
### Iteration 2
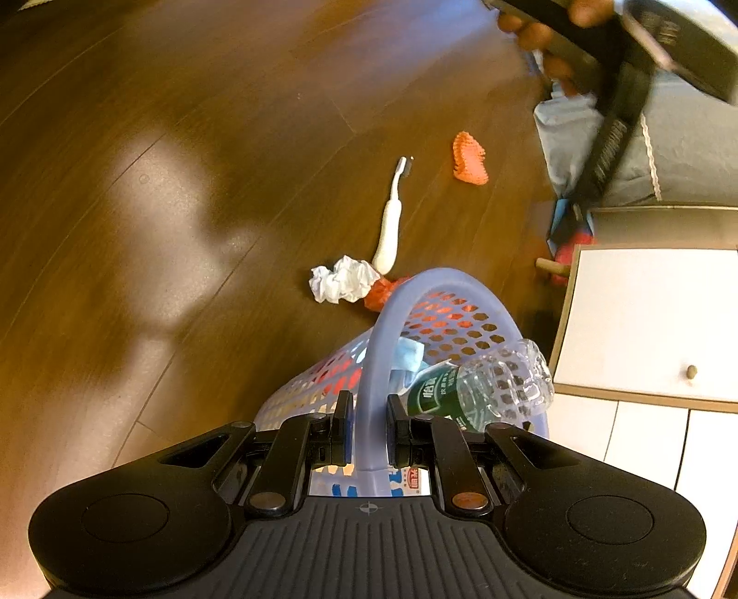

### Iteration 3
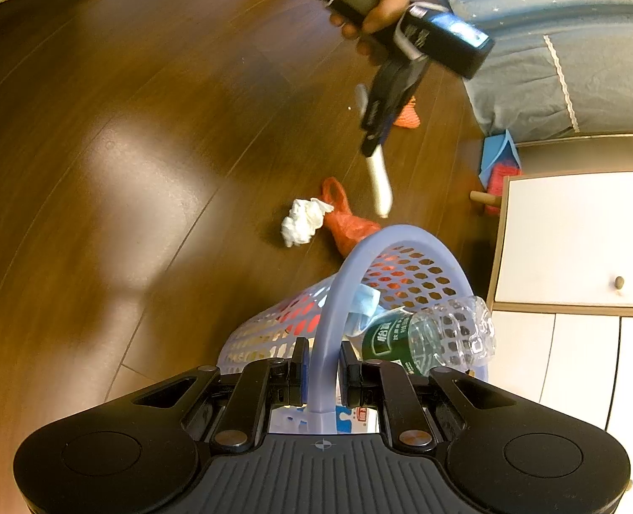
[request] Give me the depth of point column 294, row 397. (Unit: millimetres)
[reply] Around 91 mm.
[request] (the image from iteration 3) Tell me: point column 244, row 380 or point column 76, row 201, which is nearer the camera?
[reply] Looks like point column 244, row 380.
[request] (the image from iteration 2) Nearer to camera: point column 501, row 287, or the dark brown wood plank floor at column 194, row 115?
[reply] The closer one is the dark brown wood plank floor at column 194, row 115.
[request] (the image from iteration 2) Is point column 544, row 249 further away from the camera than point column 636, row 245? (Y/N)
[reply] Y
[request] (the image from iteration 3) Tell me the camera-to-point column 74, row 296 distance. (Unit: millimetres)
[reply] Maybe 207 mm.
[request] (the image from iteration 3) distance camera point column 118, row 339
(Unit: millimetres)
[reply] About 230 mm from the camera.
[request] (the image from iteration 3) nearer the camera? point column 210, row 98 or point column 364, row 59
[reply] point column 210, row 98
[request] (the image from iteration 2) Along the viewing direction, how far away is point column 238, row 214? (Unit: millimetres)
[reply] Close to 289 mm.
